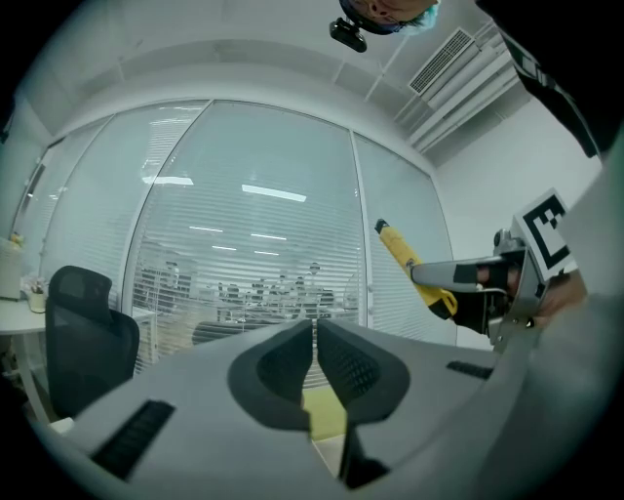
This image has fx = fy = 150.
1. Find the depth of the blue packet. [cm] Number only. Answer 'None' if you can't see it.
None
2. is there a knife here
Write 1 for yes and 0 for no.
1
